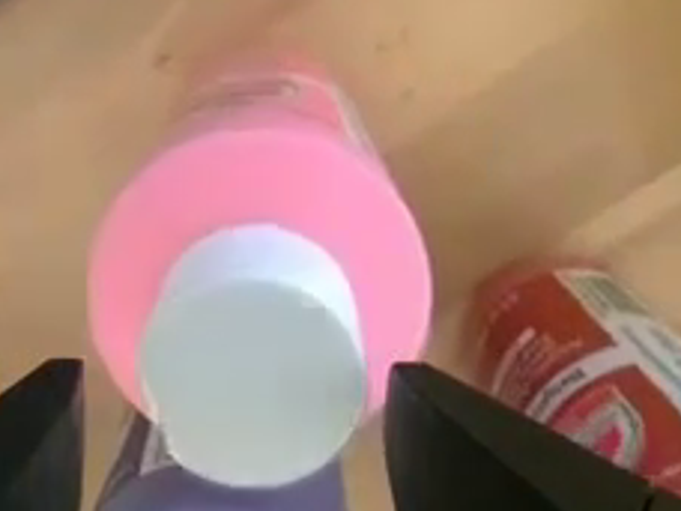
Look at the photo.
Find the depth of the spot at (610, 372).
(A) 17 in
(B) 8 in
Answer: (B) 8 in
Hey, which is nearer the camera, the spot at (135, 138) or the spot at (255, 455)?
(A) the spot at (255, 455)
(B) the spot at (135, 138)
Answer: (A) the spot at (255, 455)
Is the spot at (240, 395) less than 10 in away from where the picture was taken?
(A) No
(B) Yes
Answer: (B) Yes
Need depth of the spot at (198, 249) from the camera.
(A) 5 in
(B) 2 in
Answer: (A) 5 in
